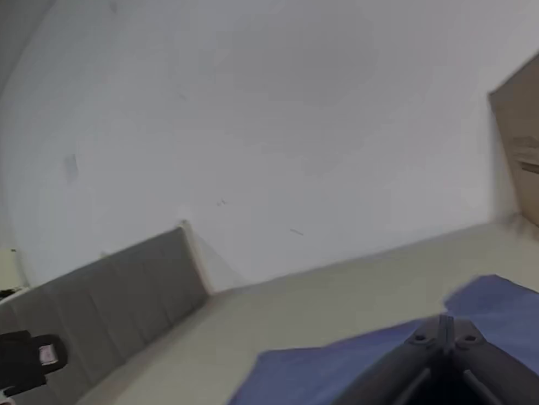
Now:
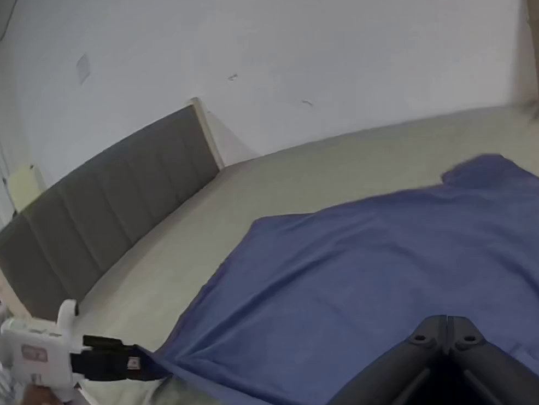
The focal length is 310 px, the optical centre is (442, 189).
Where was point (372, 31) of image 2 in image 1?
[357, 162]
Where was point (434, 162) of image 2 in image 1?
[434, 289]
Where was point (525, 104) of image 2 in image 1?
[507, 218]
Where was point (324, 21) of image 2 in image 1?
[310, 152]
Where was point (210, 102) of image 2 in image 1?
[199, 226]
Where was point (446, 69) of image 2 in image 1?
[430, 194]
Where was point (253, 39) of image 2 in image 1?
[241, 167]
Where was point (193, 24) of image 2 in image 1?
[182, 146]
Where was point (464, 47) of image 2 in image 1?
[445, 171]
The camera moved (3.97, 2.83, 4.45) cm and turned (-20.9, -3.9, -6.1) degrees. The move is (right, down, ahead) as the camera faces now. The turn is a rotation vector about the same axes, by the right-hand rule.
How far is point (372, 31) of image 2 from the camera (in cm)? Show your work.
In image 1: (357, 162)
Lens distortion: too large to triangulate
Depth by eye ≈ 105.6 cm
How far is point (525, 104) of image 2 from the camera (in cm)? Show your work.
In image 1: (507, 218)
Lens distortion: small
Corrected for the turn = (507, 218) rotated by (20.9, 3.9, 6.1) degrees = (534, 111)
Shift in x = 534 - 525 = 9 px, too small to triangulate
Depth by eye ≈ 112.1 cm
